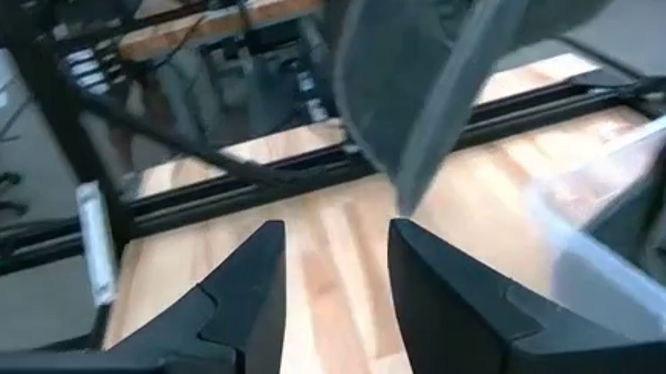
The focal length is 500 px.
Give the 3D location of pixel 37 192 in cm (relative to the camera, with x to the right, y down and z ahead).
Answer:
(-169.9, 3.3, 275.1)

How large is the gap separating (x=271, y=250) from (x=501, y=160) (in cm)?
64.2

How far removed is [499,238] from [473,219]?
0.134 ft

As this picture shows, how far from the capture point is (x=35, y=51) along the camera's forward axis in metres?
0.533

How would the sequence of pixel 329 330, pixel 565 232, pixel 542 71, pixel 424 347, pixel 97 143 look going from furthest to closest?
1. pixel 542 71
2. pixel 97 143
3. pixel 329 330
4. pixel 565 232
5. pixel 424 347

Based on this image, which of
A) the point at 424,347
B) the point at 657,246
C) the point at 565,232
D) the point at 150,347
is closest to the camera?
the point at 150,347

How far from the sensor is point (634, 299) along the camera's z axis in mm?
320

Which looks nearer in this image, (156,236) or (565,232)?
(565,232)

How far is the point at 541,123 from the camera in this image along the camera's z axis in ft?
2.378

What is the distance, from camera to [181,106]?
175.8 cm

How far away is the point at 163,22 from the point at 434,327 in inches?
71.08

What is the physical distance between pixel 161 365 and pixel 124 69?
1.871m

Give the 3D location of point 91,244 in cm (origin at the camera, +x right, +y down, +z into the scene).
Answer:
(-31.2, 7.4, 62.6)

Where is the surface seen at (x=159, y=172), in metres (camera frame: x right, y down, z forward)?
(-0.293, -0.025, 0.826)

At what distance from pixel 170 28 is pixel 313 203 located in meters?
1.193

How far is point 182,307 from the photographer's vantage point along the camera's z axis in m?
0.068

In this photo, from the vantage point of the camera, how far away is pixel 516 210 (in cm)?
60.2

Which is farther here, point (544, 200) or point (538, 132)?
point (538, 132)

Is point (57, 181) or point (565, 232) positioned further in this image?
point (57, 181)

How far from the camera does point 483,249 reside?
0.565 metres

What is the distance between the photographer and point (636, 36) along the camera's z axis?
2.800 m

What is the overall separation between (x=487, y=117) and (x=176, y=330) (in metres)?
0.740

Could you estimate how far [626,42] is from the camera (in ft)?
9.094
